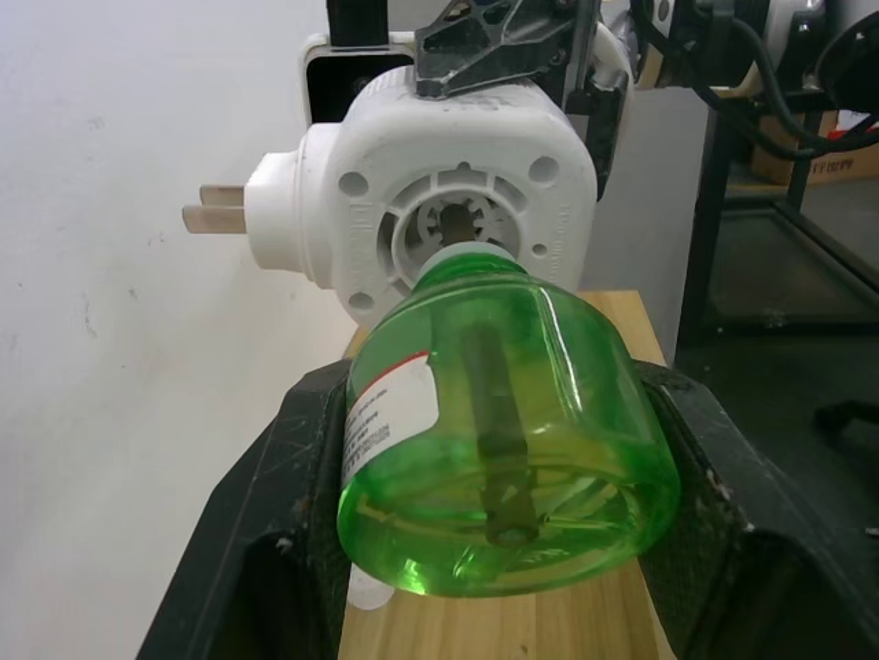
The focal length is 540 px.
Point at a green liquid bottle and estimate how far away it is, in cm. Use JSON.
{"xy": [508, 470], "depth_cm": 5.9}
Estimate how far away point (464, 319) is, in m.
0.069
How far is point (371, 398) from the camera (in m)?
0.069
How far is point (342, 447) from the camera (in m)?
0.070
